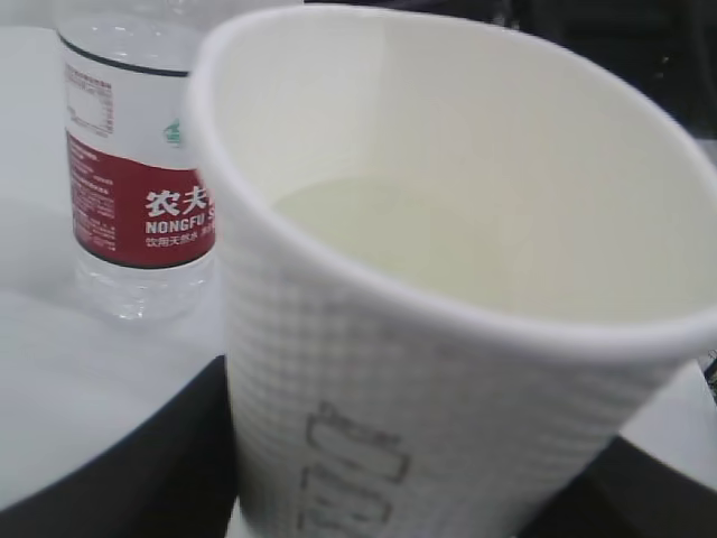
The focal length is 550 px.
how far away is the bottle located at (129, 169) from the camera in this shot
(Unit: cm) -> 22.0 cm, roughly.
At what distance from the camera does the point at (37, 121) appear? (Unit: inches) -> Its depth is about 15.2 in.
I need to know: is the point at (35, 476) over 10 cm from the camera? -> Yes
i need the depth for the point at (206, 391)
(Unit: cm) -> 8.8 cm.
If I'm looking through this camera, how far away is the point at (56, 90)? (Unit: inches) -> The depth is 16.8 in.
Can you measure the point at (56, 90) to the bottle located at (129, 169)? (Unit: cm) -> roughly 26.8 cm
